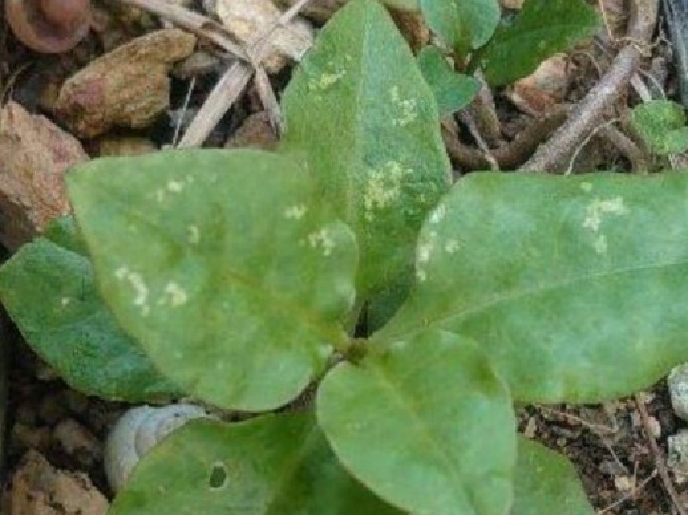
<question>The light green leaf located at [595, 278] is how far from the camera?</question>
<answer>Its depth is about 31.9 cm.</answer>
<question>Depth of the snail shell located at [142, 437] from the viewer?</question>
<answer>I'd estimate 38.1 cm.</answer>
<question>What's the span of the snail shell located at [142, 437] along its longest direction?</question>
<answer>Somewhere around 1.8 cm.</answer>
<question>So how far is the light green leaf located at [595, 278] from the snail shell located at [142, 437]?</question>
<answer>That's roughly 9.6 cm.</answer>
